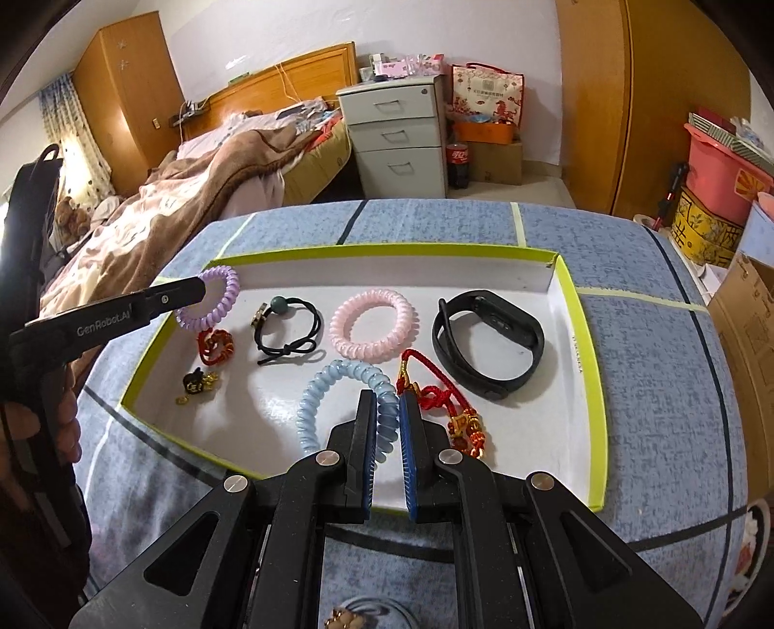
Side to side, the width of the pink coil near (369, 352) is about 5.3 cm.
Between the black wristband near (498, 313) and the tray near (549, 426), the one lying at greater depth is the black wristband.
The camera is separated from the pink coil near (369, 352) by 16.9 cm.
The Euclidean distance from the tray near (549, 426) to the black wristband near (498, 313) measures 6.9 cm.
